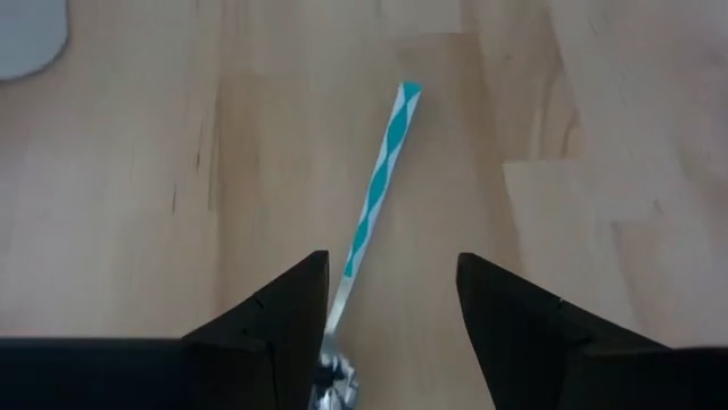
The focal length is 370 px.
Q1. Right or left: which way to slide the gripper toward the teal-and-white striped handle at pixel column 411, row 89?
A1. right

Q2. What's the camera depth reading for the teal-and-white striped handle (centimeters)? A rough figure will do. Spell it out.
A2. eighteen centimetres

